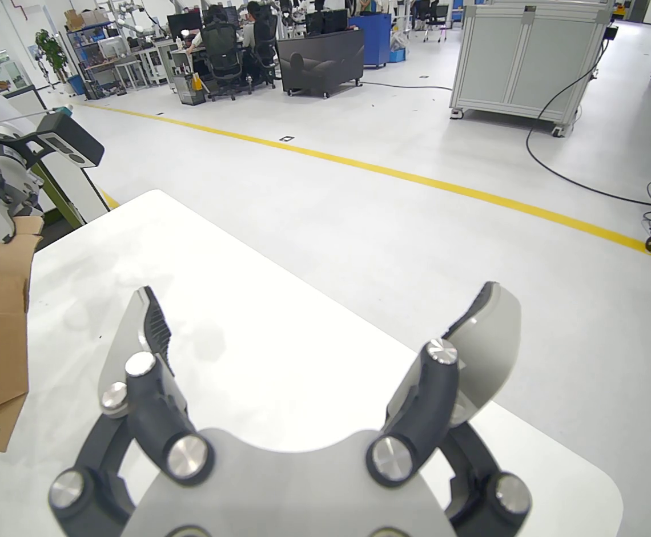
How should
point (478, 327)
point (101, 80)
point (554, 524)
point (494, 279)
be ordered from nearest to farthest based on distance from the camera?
point (478, 327), point (554, 524), point (494, 279), point (101, 80)

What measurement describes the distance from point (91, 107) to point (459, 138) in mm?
3992

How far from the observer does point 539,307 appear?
43.15 inches

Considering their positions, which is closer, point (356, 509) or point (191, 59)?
point (356, 509)

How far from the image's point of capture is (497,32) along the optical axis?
2.04 m

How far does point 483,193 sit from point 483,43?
148.5 cm

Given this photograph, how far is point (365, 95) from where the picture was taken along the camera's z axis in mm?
3232

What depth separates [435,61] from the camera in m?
4.18

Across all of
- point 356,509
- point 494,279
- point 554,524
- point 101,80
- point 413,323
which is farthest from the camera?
point 101,80

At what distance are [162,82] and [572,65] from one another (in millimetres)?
4276

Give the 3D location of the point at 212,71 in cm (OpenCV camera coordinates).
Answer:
(-113.0, -199.1, 257.6)

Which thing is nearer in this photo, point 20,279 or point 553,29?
point 20,279

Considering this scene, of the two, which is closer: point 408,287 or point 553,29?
point 408,287

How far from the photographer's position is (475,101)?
2.43m

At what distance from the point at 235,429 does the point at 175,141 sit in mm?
2732

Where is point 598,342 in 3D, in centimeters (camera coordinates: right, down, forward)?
(99.4, 26.9, 96.9)

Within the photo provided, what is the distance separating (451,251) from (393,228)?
12.60 inches

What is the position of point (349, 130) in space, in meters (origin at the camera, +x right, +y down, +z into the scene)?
(0.220, -1.282, 2.497)

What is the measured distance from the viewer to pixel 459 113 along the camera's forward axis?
2573 mm

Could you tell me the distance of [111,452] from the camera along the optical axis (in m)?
0.07

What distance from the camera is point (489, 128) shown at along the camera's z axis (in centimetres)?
239.5

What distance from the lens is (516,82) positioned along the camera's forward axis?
7.149ft

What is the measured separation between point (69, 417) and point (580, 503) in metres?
0.58
